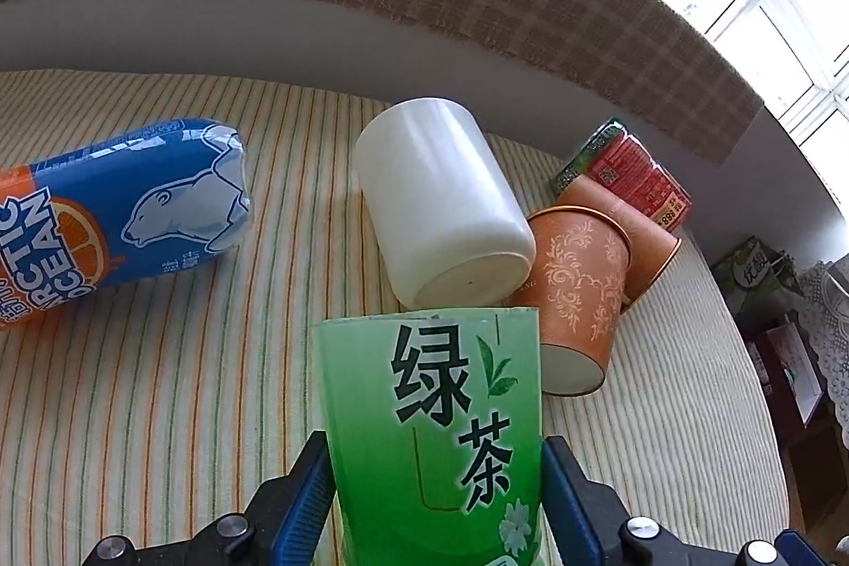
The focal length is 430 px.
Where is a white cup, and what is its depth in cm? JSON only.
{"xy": [454, 234], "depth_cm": 17.2}
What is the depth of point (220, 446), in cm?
15.1
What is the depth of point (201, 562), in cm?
6.5
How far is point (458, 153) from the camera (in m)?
0.188
